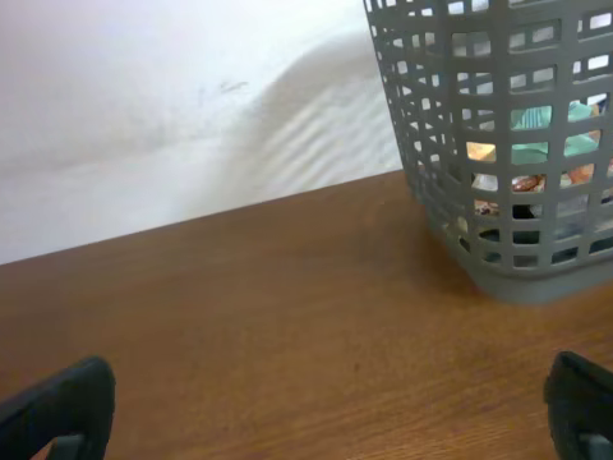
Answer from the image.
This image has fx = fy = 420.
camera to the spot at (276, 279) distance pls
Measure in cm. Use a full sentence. Seen from the camera, the spot at (276, 279) lies at a depth of 45.2 cm.
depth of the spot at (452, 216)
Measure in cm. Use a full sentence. Looking through the camera, the spot at (452, 216) is about 35.1 cm away.
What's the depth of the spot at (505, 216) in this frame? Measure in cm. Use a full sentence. The depth at the spot at (505, 216) is 28.2 cm.
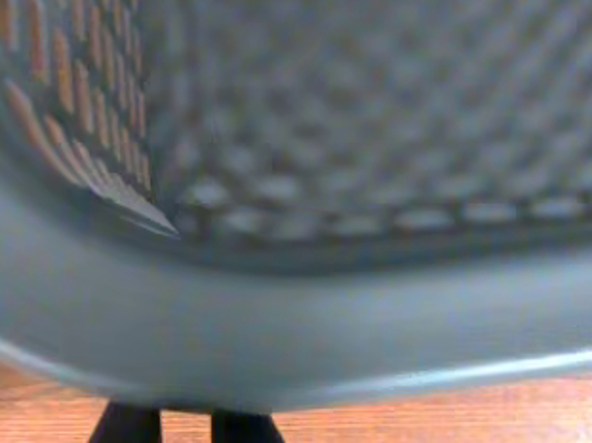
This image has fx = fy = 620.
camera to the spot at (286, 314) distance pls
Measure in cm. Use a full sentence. Seen from the camera, the spot at (286, 314) lies at a depth of 7.5 cm.
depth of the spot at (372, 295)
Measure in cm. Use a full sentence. Looking through the camera, the spot at (372, 295) is about 7.8 cm away.
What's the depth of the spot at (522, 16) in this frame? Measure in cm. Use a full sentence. The depth at the spot at (522, 16) is 37.6 cm.
